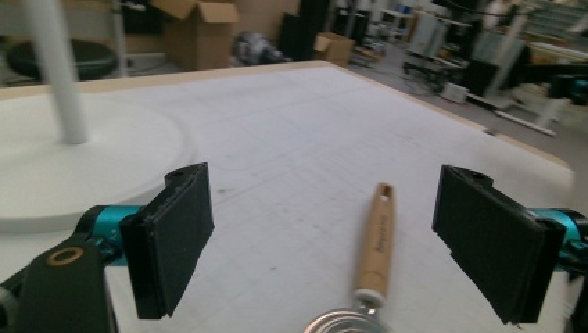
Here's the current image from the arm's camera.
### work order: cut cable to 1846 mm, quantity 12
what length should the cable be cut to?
1846 mm

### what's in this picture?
two black gripper jaws are open over a white tabletop with a wooden-handled utensil on it, with cardboard boxes and other blurry clutter in the room behind.

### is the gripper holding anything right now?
no, nothing

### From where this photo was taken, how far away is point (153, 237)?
Approx. 64mm

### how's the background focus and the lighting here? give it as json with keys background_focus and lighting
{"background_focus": "blurry", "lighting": "indoor, fairly even"}

